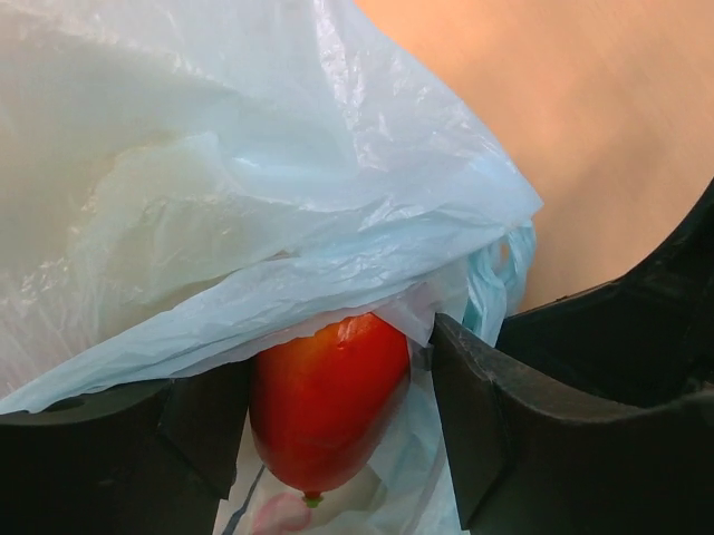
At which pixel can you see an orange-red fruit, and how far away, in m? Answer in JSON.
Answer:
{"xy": [329, 401], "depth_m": 0.115}

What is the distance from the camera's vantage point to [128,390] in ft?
0.271

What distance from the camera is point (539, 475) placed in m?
0.062

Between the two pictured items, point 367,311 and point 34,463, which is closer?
point 34,463

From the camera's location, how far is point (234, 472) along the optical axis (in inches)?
4.88

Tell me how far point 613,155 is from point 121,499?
242 mm

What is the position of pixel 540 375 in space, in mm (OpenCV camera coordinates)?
(38, 21, 91)

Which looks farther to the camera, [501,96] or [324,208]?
[501,96]

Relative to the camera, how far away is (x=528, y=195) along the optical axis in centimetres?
12.8

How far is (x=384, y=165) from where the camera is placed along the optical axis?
0.115m

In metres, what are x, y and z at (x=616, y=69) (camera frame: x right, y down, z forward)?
(0.130, -0.104, 0.220)

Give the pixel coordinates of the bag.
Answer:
[223, 190]

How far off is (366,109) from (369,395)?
0.079m

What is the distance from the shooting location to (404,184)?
11.4 cm

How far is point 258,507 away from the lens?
0.159 m

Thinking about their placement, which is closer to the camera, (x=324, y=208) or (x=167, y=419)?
(x=167, y=419)

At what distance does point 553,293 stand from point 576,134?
0.259ft

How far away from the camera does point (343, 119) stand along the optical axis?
119 millimetres
